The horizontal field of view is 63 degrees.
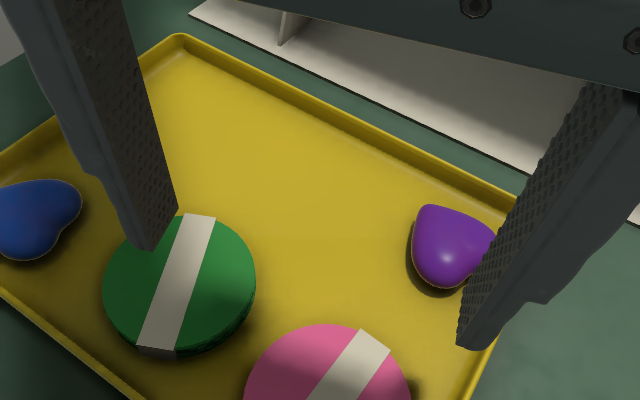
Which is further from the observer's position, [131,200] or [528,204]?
[131,200]

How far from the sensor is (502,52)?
83 mm

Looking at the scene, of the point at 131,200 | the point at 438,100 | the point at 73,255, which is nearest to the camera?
the point at 131,200

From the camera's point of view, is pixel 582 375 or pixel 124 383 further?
pixel 582 375

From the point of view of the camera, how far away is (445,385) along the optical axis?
0.26m

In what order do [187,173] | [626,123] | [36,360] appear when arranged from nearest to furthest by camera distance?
[626,123], [36,360], [187,173]

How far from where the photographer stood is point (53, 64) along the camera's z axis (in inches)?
5.32

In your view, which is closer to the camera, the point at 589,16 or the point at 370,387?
the point at 589,16

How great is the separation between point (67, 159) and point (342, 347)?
20.9cm

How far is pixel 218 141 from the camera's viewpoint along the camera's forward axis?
1.127 feet

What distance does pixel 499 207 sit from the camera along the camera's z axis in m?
0.32

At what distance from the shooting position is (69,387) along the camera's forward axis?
24.9 cm

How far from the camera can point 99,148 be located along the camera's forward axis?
15.9 cm

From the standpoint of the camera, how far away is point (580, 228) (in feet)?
0.41

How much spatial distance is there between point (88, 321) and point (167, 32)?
0.25 meters

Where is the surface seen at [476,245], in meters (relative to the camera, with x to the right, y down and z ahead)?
(0.084, 0.024, 0.281)

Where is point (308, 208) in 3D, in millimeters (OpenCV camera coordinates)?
(-7, 5, 315)

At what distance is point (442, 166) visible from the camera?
325mm

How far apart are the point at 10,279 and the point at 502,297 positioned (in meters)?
0.25

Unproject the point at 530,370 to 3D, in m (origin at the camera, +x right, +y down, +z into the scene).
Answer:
(0.108, 0.087, 0.267)

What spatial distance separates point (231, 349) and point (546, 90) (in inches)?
11.80

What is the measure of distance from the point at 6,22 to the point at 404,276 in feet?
4.39

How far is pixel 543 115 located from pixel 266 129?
20.1 centimetres
